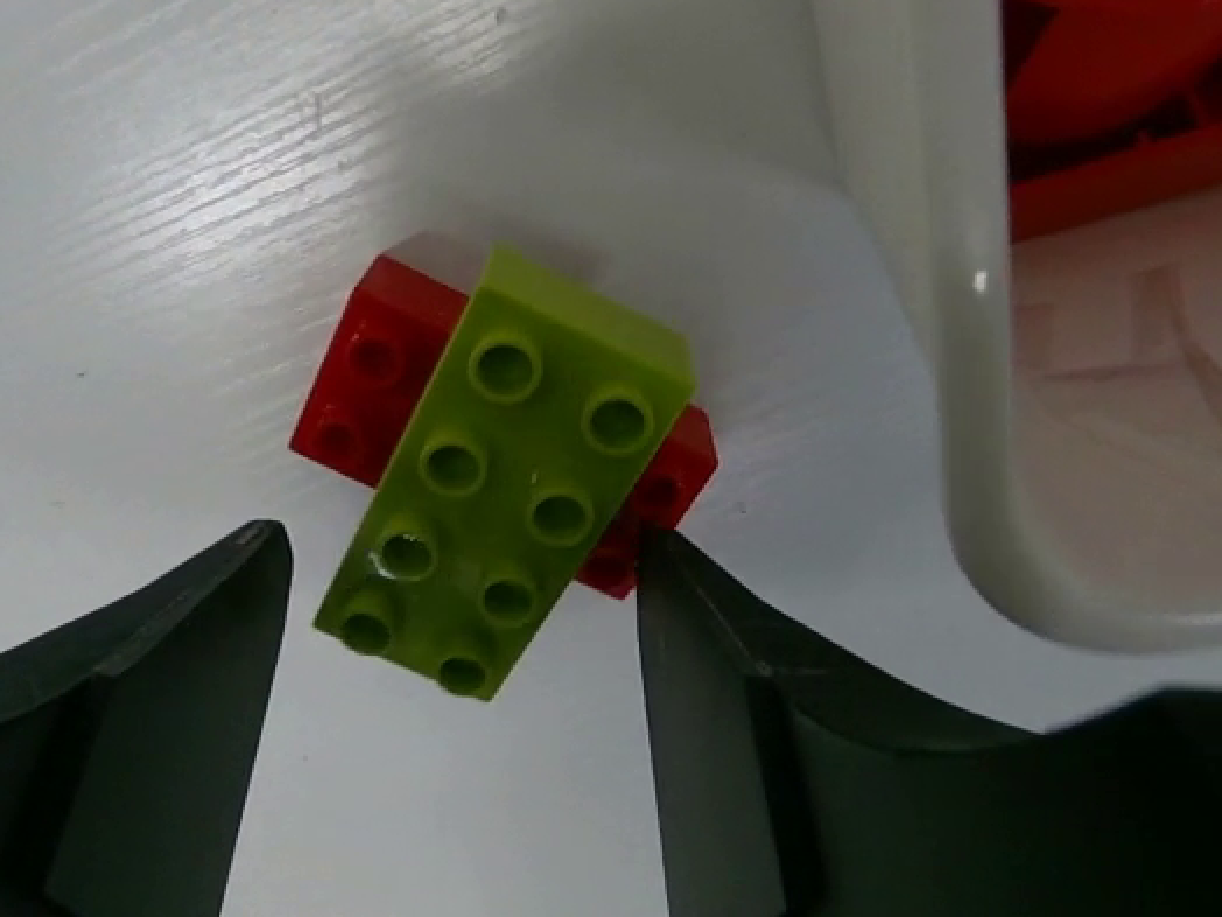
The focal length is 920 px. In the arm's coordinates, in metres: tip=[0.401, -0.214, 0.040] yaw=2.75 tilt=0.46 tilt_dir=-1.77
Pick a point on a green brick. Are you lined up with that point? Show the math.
Green brick: at (516, 472)
Spot straight below the gripper: (447, 547)
Error right in the picture ≈ 0.011 m
Error up in the picture ≈ 0.022 m
Picture right, in the arm's axes = (cos(yaw), sin(yaw)) = (cos(2.75), sin(2.75)) = (-0.924, 0.382)
Picture up, in the arm's axes = (-sin(yaw), cos(yaw)) = (-0.382, -0.924)
Move = error right × picture right + error up × picture up = 0.011 × (-0.924, 0.382) + 0.022 × (-0.382, -0.924) = (-0.019, -0.016) m
New position = tip + move = (0.401, -0.214) + (-0.019, -0.016) = (0.382, -0.230) m
Length of the move = √((-0.019)² + (-0.016)²) = 0.025 m
Lined up (within 0.02 m)? 0.025 ≥ 0.02, so no
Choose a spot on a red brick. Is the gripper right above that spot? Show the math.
Red brick: at (364, 379)
Spot straight below the gripper: (447, 547)
Error right in the picture ≈ -0.012 m
Error up in the picture ≈ 0.030 m
Picture right, in the arm's axes = (cos(yaw), sin(yaw)) = (cos(2.75), sin(2.75)) = (-0.924, 0.382)
Picture up, in the arm's axes = (-sin(yaw), cos(yaw)) = (-0.382, -0.924)
Move = error right × picture right + error up × picture up = -0.012 × (-0.924, 0.382) + 0.030 × (-0.382, -0.924) = (0.000, -0.032) m
New position = tip + move = (0.401, -0.214) + (0.000, -0.032) = (0.401, -0.246) m
Length of the move = √(0.000² + (-0.032)²) = 0.032 m
Lined up (within 0.02 m)? 0.032 ≥ 0.02, so no
